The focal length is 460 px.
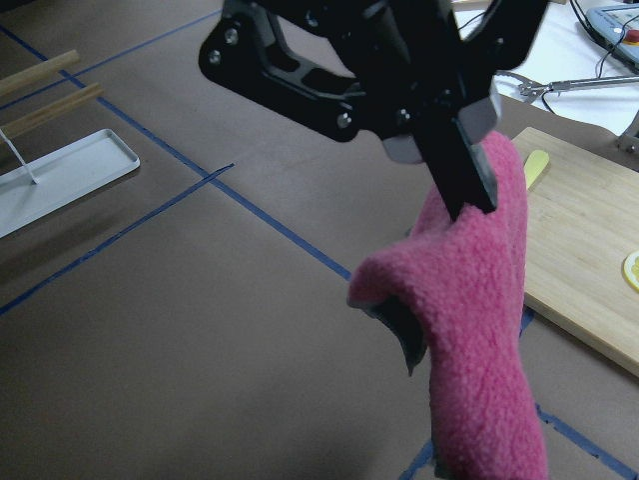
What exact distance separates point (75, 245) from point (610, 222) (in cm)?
59.2

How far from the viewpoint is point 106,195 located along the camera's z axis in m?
0.588

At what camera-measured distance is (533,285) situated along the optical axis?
44.2 centimetres

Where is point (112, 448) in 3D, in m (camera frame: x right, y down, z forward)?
(-0.171, 0.172, 0.378)

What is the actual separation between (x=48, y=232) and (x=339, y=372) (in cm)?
39.0

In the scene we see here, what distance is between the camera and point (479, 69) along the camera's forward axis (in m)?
0.163

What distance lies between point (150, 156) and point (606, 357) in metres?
0.582

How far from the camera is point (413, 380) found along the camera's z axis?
402 mm

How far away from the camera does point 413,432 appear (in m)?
0.373

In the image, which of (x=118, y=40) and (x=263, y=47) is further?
(x=118, y=40)

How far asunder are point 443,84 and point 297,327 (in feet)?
1.039

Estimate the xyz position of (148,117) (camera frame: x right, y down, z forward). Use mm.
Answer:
(-262, -184, 702)

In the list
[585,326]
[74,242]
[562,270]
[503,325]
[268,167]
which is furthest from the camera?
[268,167]

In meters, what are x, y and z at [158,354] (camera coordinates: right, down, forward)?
(-0.152, 0.109, 0.433)

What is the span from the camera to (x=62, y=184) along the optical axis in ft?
1.993

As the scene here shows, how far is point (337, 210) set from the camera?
0.546 meters

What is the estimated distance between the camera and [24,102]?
29.61 inches

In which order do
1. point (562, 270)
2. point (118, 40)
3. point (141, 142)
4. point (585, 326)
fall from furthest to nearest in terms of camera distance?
point (118, 40)
point (141, 142)
point (562, 270)
point (585, 326)

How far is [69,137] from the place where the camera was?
2.232 ft

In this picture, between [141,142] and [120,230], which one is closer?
[120,230]

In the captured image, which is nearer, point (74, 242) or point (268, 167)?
point (74, 242)

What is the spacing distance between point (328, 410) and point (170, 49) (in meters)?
0.727

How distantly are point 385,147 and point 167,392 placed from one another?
12.64 inches
